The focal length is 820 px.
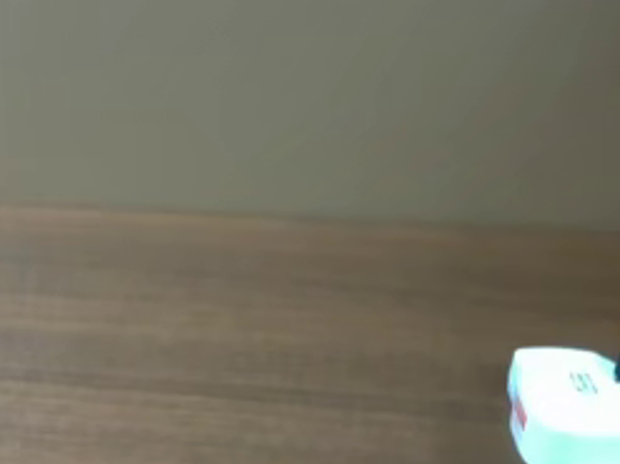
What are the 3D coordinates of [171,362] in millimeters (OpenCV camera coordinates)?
(-78, 73, 451)

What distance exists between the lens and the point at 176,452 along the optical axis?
1.258ft

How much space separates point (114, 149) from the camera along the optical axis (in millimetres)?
620

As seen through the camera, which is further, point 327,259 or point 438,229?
point 438,229

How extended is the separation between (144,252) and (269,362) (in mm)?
161

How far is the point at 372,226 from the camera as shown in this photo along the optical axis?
62.9cm

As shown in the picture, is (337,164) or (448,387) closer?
(448,387)

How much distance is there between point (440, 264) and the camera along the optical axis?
58.2 cm

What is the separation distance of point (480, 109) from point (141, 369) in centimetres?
32.1

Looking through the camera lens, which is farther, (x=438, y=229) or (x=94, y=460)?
(x=438, y=229)

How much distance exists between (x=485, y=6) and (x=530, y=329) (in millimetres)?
230

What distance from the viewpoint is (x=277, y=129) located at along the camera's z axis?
2.017 ft

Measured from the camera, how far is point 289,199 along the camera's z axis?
639mm

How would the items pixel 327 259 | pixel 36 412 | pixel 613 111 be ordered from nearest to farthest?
pixel 36 412, pixel 327 259, pixel 613 111

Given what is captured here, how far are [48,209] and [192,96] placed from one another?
14.5 cm

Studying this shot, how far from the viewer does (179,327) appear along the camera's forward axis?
1.590ft

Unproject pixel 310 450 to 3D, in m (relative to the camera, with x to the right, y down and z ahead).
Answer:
(-0.001, 0.105, 0.392)

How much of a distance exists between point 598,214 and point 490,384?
0.831ft

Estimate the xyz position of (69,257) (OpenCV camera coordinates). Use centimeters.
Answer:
(-16.9, 1.8, 55.8)

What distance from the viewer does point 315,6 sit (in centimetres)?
57.7

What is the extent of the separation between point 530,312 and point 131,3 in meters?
0.345

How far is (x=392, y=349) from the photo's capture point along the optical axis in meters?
0.476

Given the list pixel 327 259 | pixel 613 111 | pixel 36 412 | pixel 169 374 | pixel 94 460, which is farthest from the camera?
pixel 613 111
